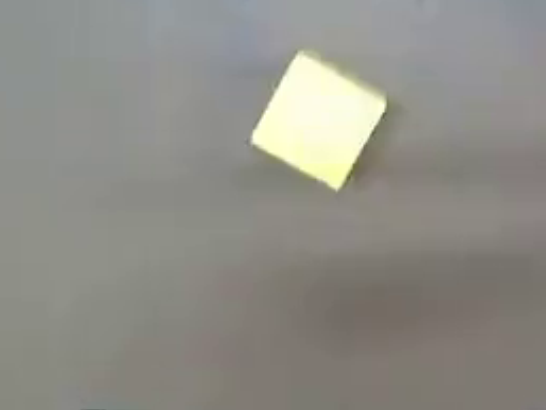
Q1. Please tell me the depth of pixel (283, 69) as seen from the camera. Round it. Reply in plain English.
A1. Its depth is about 22 inches.

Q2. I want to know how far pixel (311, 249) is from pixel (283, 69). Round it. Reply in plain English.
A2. Straight line: 5 inches.

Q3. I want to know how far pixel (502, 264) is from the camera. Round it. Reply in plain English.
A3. Pixel (502, 264) sits about 22 inches away.

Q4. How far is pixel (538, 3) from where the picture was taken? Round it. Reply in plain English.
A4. That's 20 inches.

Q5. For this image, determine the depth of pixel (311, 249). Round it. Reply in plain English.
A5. 23 inches from the camera.

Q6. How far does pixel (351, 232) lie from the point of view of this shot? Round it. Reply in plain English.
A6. Its depth is about 22 inches.

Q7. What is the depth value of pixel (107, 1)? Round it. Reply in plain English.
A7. 22 inches or so.

